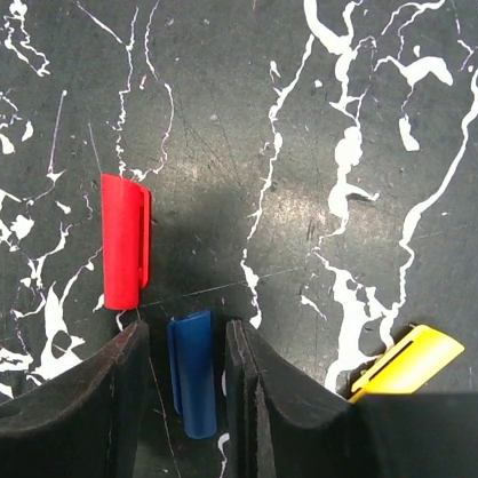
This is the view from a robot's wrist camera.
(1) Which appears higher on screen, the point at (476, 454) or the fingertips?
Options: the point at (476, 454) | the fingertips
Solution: the fingertips
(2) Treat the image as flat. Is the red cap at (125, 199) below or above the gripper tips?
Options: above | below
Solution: above
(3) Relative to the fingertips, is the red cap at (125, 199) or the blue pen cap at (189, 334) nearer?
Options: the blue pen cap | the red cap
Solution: the blue pen cap
